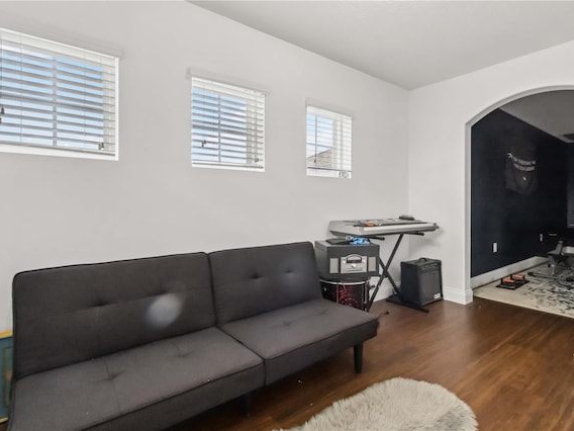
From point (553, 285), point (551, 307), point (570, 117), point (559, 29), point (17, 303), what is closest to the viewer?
point (17, 303)

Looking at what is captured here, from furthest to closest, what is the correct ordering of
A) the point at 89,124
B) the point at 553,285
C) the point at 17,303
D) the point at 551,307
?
1. the point at 553,285
2. the point at 551,307
3. the point at 89,124
4. the point at 17,303

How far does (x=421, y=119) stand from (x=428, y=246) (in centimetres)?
163

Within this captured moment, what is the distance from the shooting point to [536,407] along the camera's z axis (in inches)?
72.8

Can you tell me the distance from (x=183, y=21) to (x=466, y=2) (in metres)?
2.09

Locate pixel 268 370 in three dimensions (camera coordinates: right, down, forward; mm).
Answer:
(-99, 827, 1702)

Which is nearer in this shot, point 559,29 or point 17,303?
point 17,303

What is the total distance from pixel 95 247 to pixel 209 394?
1192mm

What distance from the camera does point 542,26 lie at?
8.72ft

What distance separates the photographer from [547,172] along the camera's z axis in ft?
19.9

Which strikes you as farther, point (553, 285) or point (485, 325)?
point (553, 285)

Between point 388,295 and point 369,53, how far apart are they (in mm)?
2745

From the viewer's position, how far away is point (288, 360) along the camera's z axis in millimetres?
1776

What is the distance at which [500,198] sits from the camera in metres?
4.71

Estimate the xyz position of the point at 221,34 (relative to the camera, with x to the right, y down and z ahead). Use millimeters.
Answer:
(-516, -1430, 2531)

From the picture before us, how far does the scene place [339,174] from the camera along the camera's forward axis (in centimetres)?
344

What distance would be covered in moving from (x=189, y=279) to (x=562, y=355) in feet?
9.41

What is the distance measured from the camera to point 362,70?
3.58m

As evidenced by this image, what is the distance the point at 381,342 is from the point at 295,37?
2.78 metres

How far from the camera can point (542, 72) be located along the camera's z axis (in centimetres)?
309

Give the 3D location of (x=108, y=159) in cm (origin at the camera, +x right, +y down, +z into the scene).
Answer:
(-116, -37, 208)

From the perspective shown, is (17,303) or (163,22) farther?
(163,22)

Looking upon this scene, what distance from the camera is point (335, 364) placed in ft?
7.70
